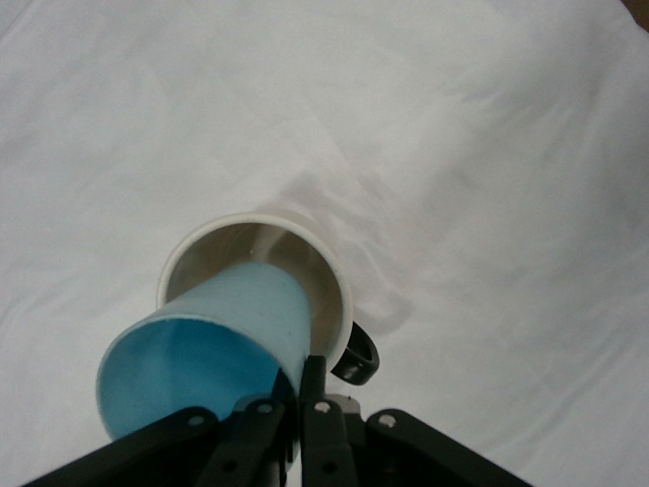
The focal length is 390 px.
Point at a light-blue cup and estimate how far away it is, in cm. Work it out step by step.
Location: (256, 296)
Edges: (101, 365), (342, 272)
Size in the image = √((342 - 101)² + (365 - 272)²) = 258 px
Actual size ≈ 11.6 cm
Distance from the camera = focal length × actual size / size in the image = 390 × 11.6 / 258 = 17.5 cm
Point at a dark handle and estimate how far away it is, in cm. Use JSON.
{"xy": [359, 362], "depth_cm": 21.4}
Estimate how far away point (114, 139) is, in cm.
26.2
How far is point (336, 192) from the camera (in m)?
0.266
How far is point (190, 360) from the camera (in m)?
0.192
